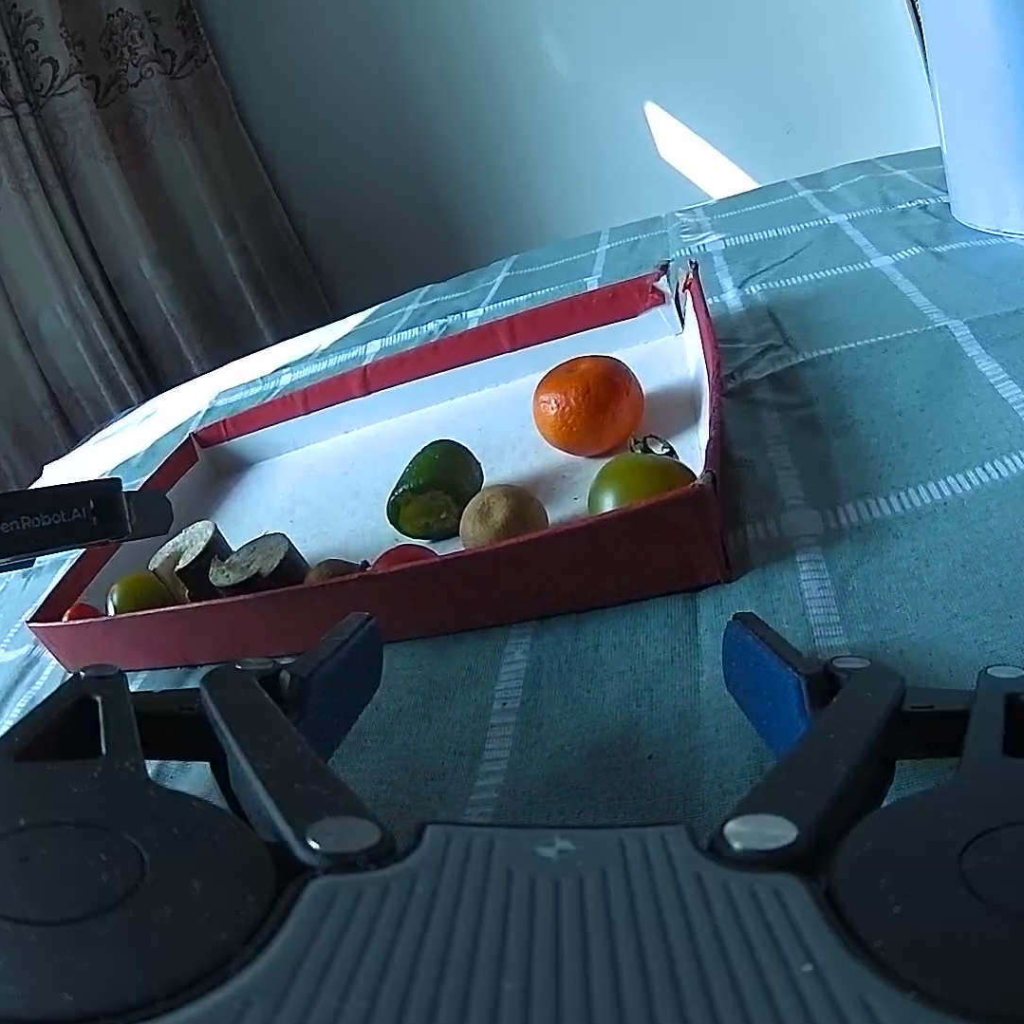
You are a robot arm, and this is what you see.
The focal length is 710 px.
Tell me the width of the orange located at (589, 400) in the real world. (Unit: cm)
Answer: 4.3 centimetres
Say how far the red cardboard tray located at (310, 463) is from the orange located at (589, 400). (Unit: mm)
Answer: 184 millimetres
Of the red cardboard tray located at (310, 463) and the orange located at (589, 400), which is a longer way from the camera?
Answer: the red cardboard tray
